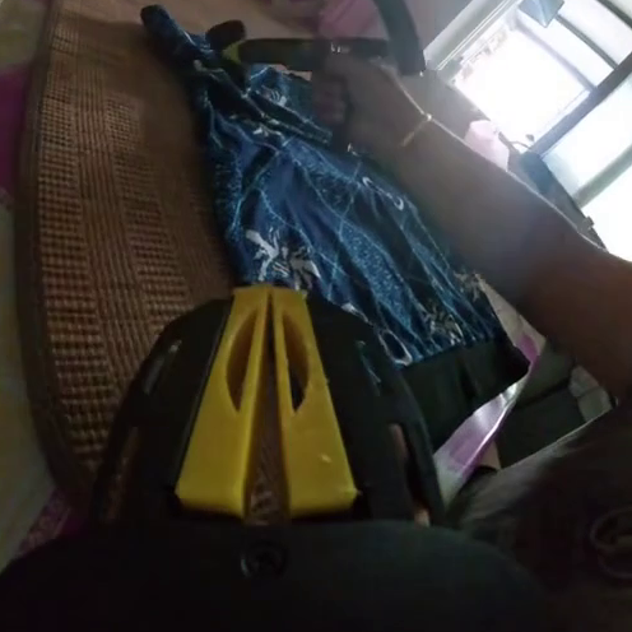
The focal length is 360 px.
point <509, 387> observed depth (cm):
68.2
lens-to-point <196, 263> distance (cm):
30.8
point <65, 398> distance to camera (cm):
17.5
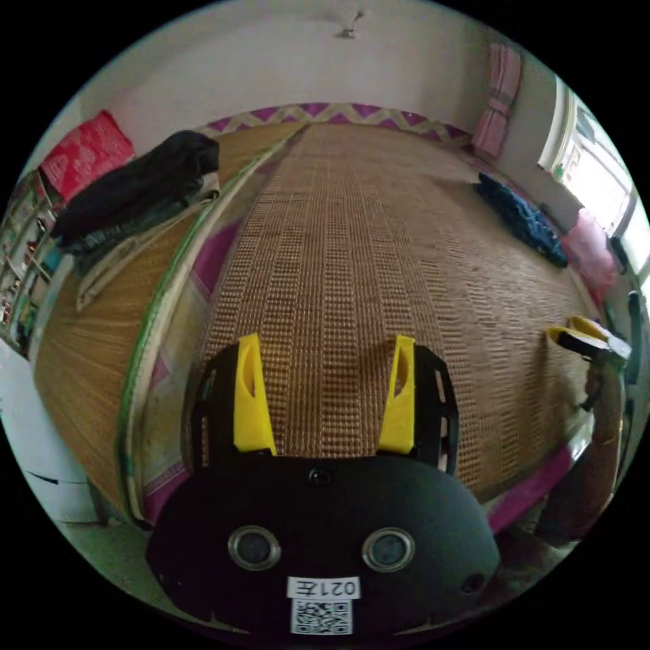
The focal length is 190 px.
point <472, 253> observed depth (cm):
32.0
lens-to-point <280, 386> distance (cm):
20.8
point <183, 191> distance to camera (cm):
27.7
